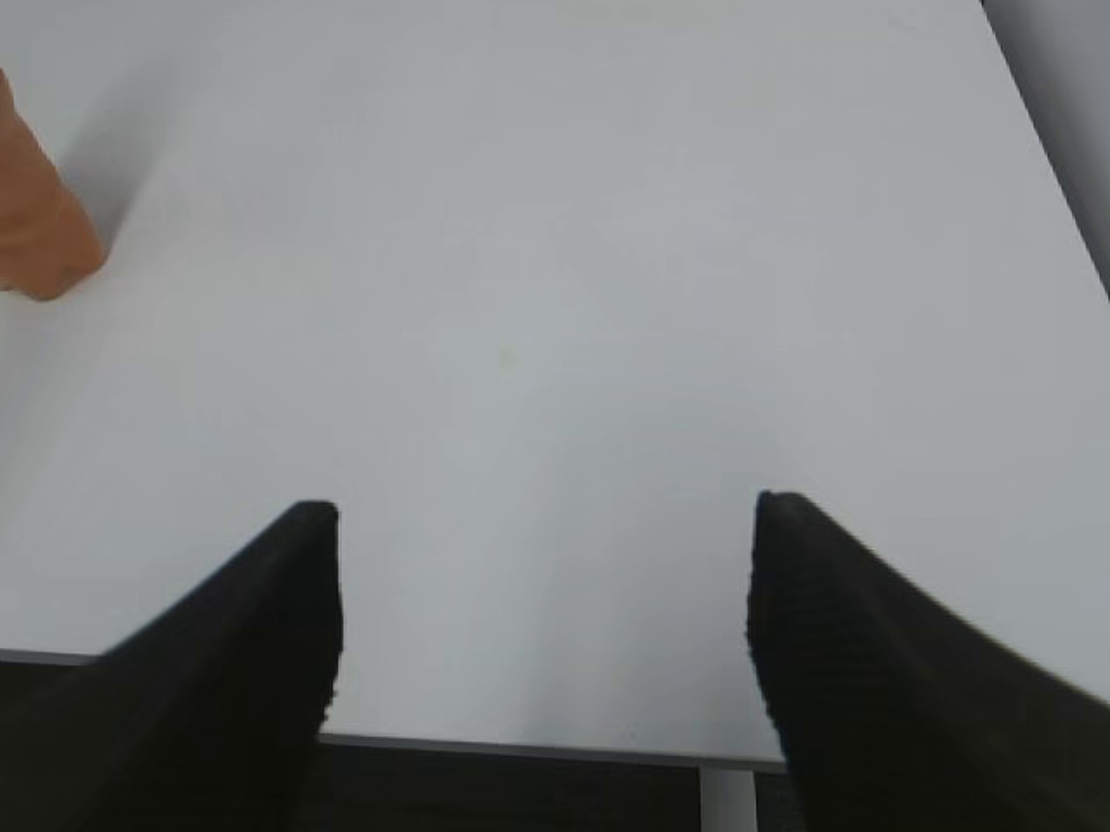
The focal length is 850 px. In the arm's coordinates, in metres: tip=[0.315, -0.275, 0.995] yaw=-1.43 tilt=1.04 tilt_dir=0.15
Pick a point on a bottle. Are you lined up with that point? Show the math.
Bottle: pixel (52, 250)
Spot straight below the gripper: (551, 821)
Gap right in the picture ≈ -0.234 m
Gap up in the picture ≈ 0.240 m
Picture right, in the arm's axes = (cos(yaw), sin(yaw)) = (cos(-1.43), sin(-1.43)) = (0.140, -0.990)
Picture up, in the arm's axes = (-sin(yaw), cos(yaw)) = (0.990, 0.140)
Move = gap right × picture right + gap up × picture up = -0.234 × (0.140, -0.990) + 0.240 × (0.990, 0.140) = (0.205, 0.265) m
New position = tip + move = (0.315, -0.275) + (0.205, 0.265) = (0.520, -0.010) m
Distance to move = √(0.205² + 0.265²) = 0.335 m
Lined up (within 0.02 m)? 0.335 ≥ 0.02, so no
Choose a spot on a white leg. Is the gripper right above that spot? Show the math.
White leg: pixel (725, 789)
Spot straight below the gripper: (551, 821)
Gap right in the picture ≈ 0.069 m
Gap up in the picture ≈ 0.015 m
Picture right, in the arm's axes = (cos(yaw), sin(yaw)) = (cos(-1.43), sin(-1.43)) = (0.140, -0.990)
Picture up, in the arm's axes = (-sin(yaw), cos(yaw)) = (0.990, 0.140)
Move = gap right × picture right + gap up × picture up = 0.069 × (0.140, -0.990) + 0.015 × (0.990, 0.140) = (0.025, -0.066) m
New position = tip + move = (0.315, -0.275) + (0.025, -0.066) = (0.340, -0.341) m
Distance to move = √(0.025² + (-0.066)²) = 0.071 m
Lined up (within 0.02 m)? 0.071 ≥ 0.02, so no
